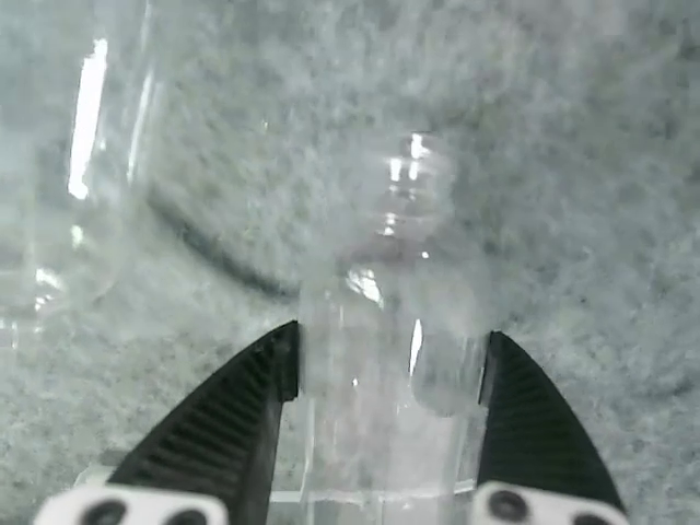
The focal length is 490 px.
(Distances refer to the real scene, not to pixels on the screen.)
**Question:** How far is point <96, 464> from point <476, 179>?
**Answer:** 16.0 cm

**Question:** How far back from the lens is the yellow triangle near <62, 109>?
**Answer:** I can't tell, because I don't see any yellow triangle.

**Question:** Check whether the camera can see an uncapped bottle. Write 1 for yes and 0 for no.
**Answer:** 1

